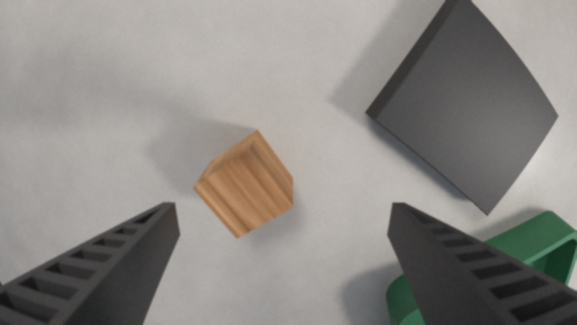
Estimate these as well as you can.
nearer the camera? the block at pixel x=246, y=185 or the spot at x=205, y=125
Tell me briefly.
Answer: The block at pixel x=246, y=185 is in front.
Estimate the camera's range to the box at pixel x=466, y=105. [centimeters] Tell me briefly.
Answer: Approximately 15.4 centimetres.
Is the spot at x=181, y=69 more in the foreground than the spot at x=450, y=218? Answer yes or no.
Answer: Yes
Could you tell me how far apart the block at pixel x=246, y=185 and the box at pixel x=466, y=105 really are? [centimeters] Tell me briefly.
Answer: Best guess: 13.5 centimetres.
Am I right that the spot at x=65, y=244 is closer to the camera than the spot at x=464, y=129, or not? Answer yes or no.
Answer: No
